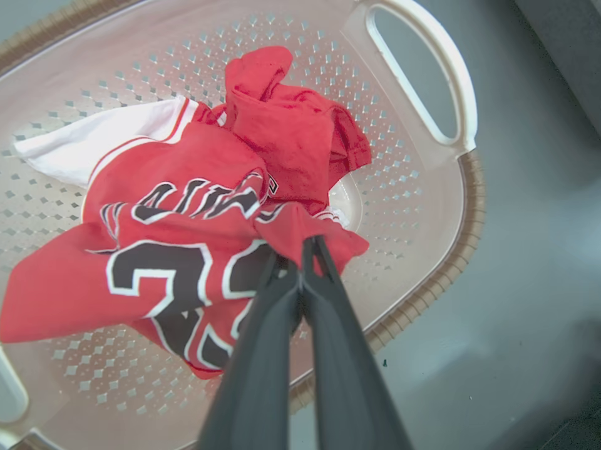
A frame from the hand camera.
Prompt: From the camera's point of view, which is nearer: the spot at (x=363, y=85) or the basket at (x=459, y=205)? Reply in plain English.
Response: The basket at (x=459, y=205) is closest.

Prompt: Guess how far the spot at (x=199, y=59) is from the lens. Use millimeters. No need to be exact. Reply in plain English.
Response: I'd estimate 217 millimetres.

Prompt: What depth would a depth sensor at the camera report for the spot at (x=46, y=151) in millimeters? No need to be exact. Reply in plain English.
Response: Roughly 205 millimetres.

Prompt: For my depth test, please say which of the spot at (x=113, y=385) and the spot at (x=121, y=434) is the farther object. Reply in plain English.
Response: The farther one is the spot at (x=113, y=385).

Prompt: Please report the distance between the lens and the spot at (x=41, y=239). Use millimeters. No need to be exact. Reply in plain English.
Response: About 231 millimetres from the camera.

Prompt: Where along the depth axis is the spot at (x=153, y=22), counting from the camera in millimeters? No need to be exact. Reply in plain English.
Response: The spot at (x=153, y=22) sits about 176 millimetres away.

